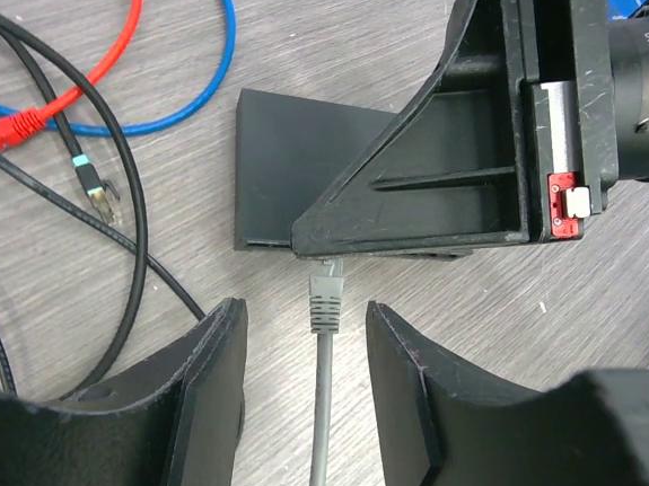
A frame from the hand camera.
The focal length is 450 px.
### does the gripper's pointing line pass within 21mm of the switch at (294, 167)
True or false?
False.

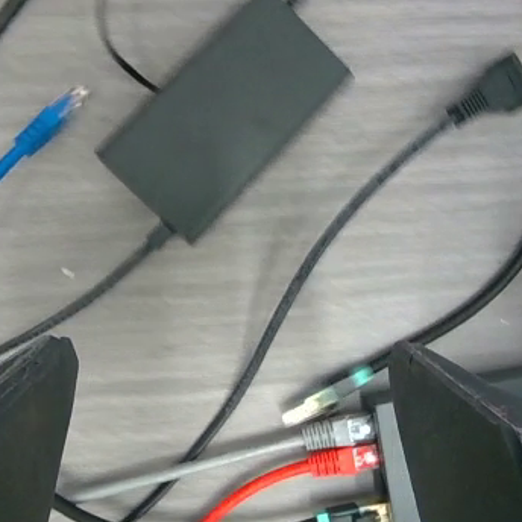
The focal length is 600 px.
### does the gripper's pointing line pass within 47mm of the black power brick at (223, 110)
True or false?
True.

